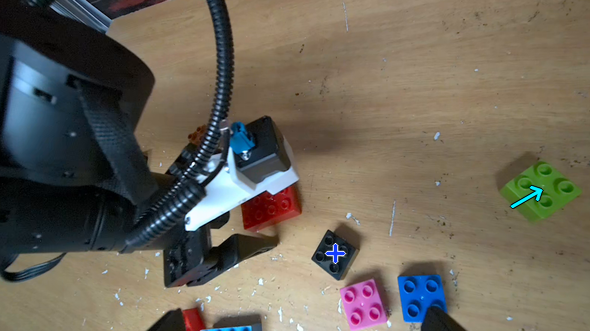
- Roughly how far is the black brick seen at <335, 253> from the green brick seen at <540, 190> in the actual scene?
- 16.1 cm
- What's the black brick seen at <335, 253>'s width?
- 3.3 cm
